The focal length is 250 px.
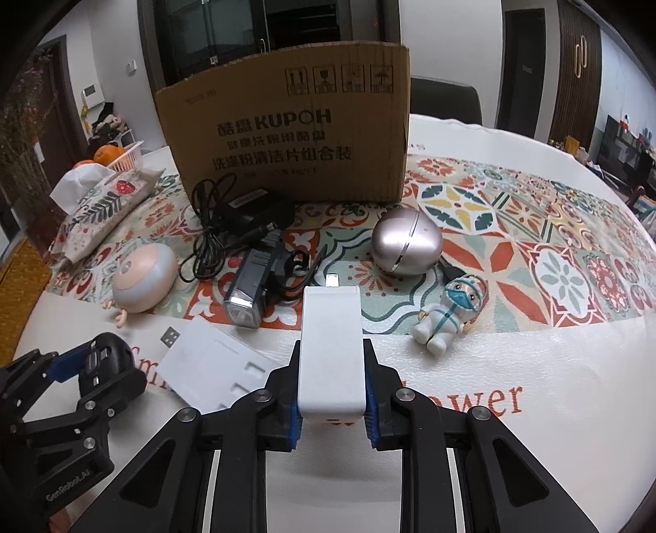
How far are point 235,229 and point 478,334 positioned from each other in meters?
0.190

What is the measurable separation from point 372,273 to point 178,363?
142 mm

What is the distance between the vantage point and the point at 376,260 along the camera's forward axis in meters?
0.169

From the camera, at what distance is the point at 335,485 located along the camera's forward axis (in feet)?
0.308

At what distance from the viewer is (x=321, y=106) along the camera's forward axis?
0.519 feet

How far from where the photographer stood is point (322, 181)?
214mm

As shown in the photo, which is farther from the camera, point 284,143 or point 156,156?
point 156,156

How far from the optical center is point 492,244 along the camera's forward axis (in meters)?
0.191

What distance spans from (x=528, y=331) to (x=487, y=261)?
6.8cm

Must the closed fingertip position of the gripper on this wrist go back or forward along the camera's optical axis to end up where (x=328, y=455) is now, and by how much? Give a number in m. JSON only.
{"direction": "back", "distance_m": 0.025}

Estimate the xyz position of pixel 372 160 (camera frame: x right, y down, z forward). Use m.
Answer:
(0.033, -0.102, 0.191)

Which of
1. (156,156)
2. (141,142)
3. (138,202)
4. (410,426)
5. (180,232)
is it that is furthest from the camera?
(156,156)

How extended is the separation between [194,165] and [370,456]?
0.275 meters

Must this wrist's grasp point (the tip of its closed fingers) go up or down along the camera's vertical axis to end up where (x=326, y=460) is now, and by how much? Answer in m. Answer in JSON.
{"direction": "down", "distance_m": 0.052}

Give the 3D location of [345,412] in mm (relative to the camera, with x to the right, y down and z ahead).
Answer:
(4, 40, 70)

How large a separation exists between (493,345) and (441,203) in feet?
0.517

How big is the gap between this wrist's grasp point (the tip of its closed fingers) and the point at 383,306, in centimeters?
4.9

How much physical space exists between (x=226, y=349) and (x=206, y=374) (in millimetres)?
19

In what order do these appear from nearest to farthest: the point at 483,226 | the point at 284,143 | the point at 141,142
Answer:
1. the point at 284,143
2. the point at 483,226
3. the point at 141,142

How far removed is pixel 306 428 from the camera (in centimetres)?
11.4

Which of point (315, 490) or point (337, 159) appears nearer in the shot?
point (315, 490)

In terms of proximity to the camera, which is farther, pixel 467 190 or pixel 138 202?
pixel 138 202

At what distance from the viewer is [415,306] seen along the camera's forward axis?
15.8 cm

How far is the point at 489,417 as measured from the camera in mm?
59

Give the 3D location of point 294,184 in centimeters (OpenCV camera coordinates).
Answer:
(-3.5, -9.0, 21.8)

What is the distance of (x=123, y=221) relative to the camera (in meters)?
0.288

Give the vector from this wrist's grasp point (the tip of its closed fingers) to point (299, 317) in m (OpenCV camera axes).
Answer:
(-0.022, -0.014, 0.030)
